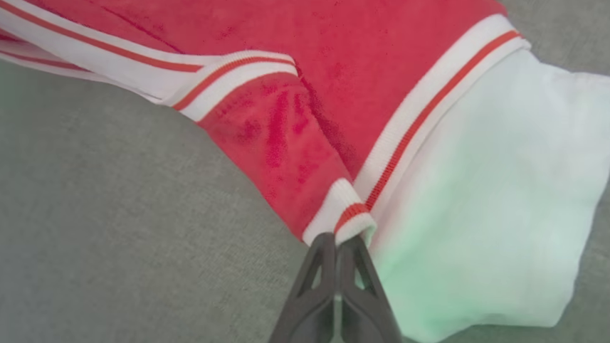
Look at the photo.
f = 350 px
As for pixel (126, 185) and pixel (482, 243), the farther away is pixel (126, 185).
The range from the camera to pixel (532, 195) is 5.2 inches.
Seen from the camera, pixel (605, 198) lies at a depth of 5.4 inches.
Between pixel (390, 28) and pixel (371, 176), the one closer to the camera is pixel (371, 176).
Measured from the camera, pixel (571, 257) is 5.1 inches away.
